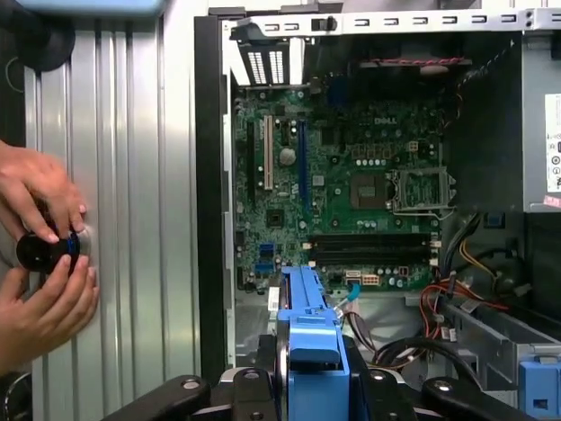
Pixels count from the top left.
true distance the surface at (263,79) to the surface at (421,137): 19.6 centimetres.
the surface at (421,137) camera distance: 42.0 centimetres.
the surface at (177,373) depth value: 45.1 centimetres.
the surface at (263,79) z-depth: 40.1 centimetres.
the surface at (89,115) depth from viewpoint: 45.1 centimetres.
